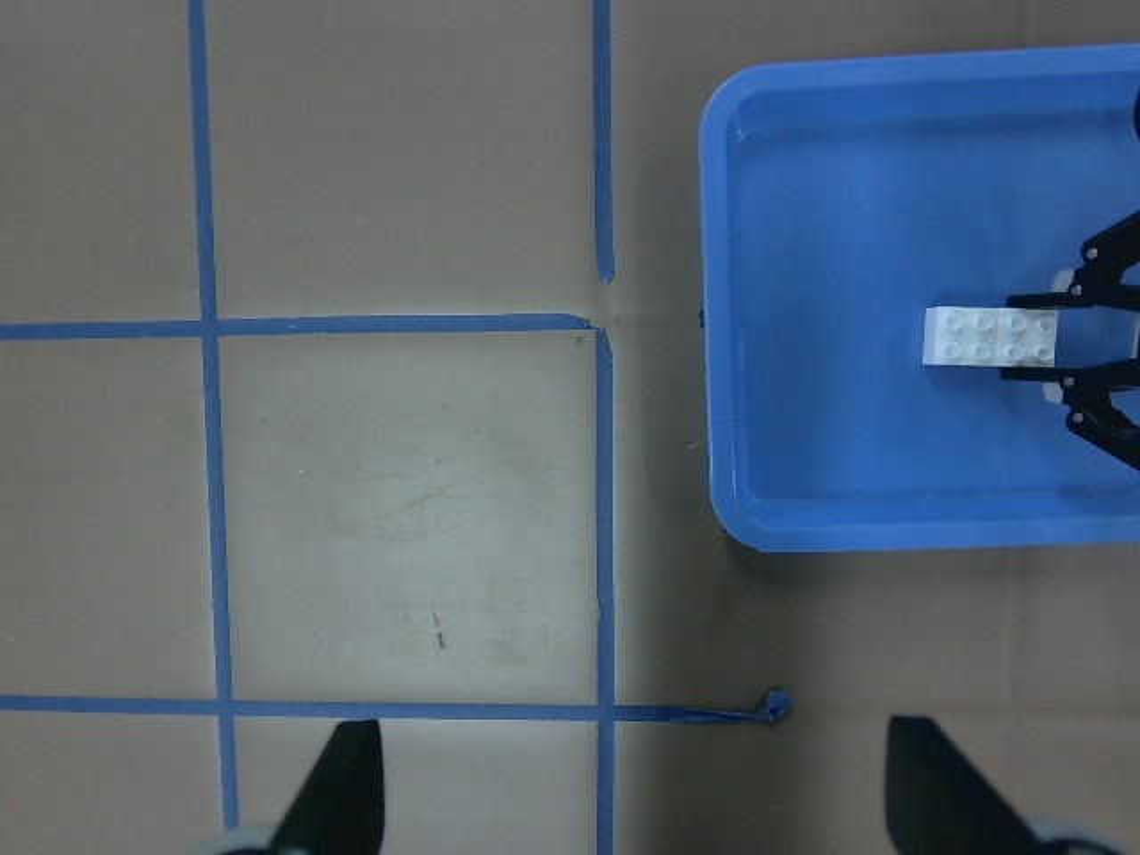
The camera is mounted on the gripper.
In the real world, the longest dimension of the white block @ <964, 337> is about 7.0 cm.
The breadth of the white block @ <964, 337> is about 3.1 cm.
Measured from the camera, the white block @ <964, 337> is 45.7 cm away.
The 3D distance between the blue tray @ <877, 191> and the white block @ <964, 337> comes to 9.6 cm.
